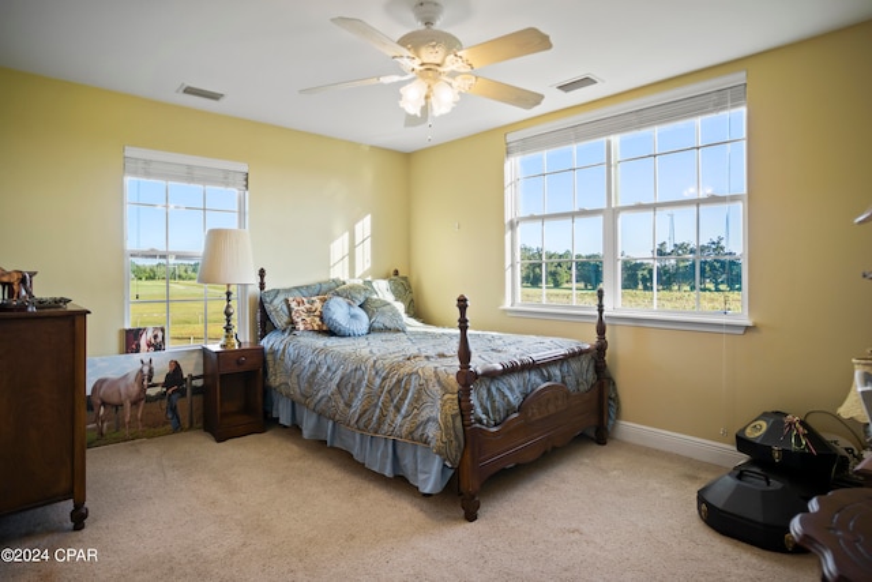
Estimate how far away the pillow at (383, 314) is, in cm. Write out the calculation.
Endpoints: (360, 305), (405, 330)
Actual size: about 44.0 cm
Size in the image = sqrt((405 - 360)^2 + (330 - 305)^2) = 51 px
Focal length: about 480 px
Depth = focal length * actual size / size in the image = 480 * 44.0 / 51 = 414.1 cm
